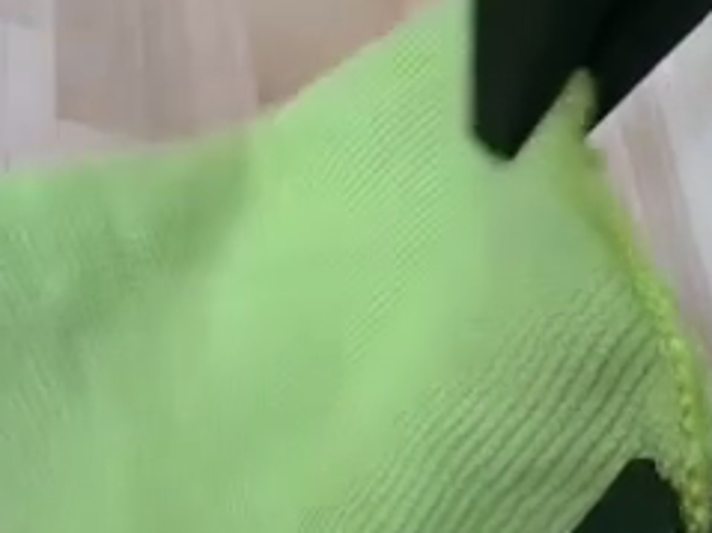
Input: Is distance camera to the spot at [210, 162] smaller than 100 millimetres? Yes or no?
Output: No.
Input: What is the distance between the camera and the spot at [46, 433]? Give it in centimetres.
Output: About 17.0 centimetres.
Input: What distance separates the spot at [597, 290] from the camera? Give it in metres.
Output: About 0.113 metres.
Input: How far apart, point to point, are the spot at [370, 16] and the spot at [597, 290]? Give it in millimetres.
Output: About 176 millimetres.
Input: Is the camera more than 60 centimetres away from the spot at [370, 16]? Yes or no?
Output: No.
